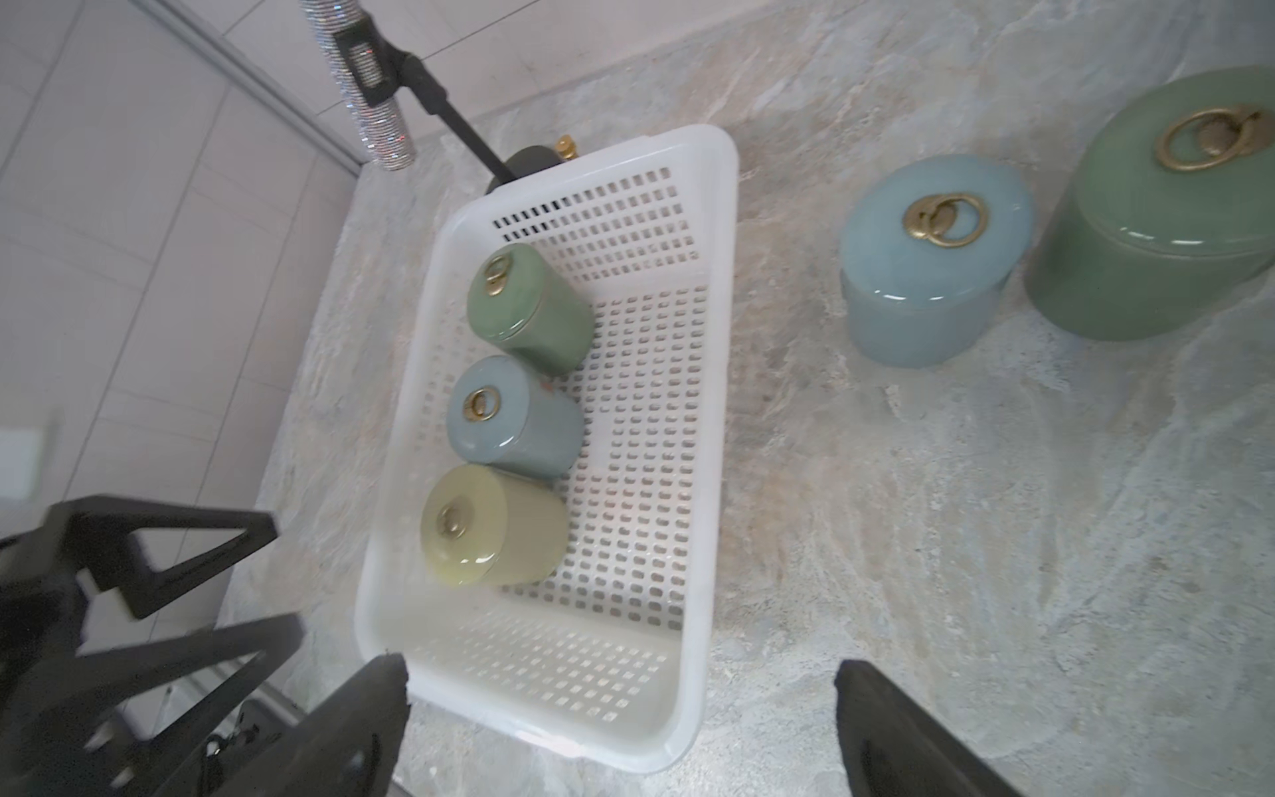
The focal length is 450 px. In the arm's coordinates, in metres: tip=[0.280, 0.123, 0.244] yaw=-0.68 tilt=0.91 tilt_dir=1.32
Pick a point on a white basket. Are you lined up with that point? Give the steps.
White basket: at (573, 659)
Spot straight below the gripper: (794, 617)
Gap right in the picture ≈ -0.145 m
Gap up in the picture ≈ -0.030 m
Picture right, in the arm's axes = (cos(yaw), sin(yaw)) = (cos(-0.68), sin(-0.68)) = (0.778, -0.629)
Picture up, in the arm's axes = (-sin(yaw), cos(yaw)) = (0.629, 0.778)
Move = gap right * picture right + gap up * picture up = -0.145 * (0.778, -0.629) + (-0.030) * (0.629, 0.778) = (-0.132, 0.068) m
Goal = tip + move = (0.280, 0.123) + (-0.132, 0.068) = (0.148, 0.191) m
Length of the move = sqrt((-0.132)^2 + 0.068^2) = 0.148 m
Lined up (within 0.02 m)? 0.148 >= 0.02, so no
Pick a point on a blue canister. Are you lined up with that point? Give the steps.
Blue canister: at (936, 236)
Spot straight below the gripper: (794, 617)
Gap right in the picture ≈ 0.099 m
Gap up in the picture ≈ 0.167 m
Picture right, in the arm's axes = (cos(yaw), sin(yaw)) = (cos(-0.68), sin(-0.68)) = (0.778, -0.629)
Picture up, in the arm's axes = (-sin(yaw), cos(yaw)) = (0.629, 0.778)
Move = gap right * picture right + gap up * picture up = 0.099 * (0.778, -0.629) + 0.167 * (0.629, 0.778) = (0.182, 0.068) m
Goal = tip + move = (0.280, 0.123) + (0.182, 0.068) = (0.462, 0.191) m
Length of the move = sqrt(0.182^2 + 0.068^2) = 0.194 m
Lined up (within 0.02 m)? 0.194 >= 0.02, so no
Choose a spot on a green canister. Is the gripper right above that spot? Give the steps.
Green canister: at (1131, 261)
Spot straight below the gripper: (794, 617)
Gap right in the picture ≈ 0.171 m
Gap up in the picture ≈ 0.148 m
Picture right, in the arm's axes = (cos(yaw), sin(yaw)) = (cos(-0.68), sin(-0.68)) = (0.778, -0.629)
Picture up, in the arm's axes = (-sin(yaw), cos(yaw)) = (0.629, 0.778)
Move = gap right * picture right + gap up * picture up = 0.171 * (0.778, -0.629) + 0.148 * (0.629, 0.778) = (0.226, 0.008) m
Goal = tip + move = (0.280, 0.123) + (0.226, 0.008) = (0.506, 0.131) m
Length of the move = sqrt(0.226^2 + 0.008^2) = 0.226 m
Lined up (within 0.02 m)? 0.226 >= 0.02, so no
